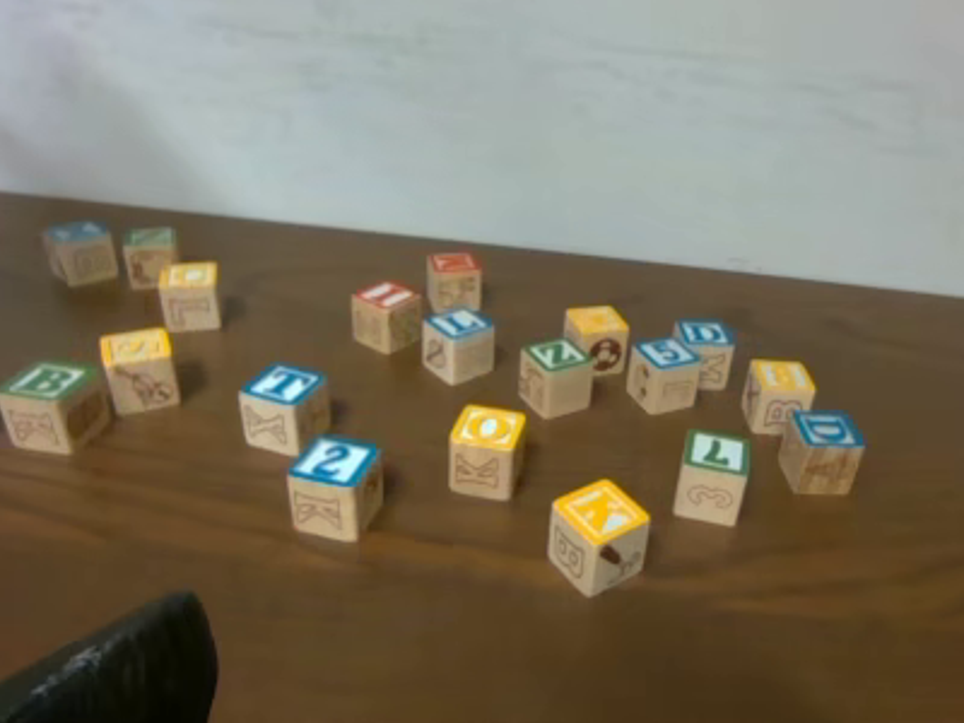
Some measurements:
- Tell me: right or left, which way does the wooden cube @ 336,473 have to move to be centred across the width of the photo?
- right
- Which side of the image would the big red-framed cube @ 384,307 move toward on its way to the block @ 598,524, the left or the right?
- right
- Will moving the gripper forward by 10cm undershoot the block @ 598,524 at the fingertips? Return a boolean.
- true
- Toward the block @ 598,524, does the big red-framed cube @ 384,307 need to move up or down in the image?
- down
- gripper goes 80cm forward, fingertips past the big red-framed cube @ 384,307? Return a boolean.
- true
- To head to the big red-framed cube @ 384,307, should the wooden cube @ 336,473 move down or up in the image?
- up
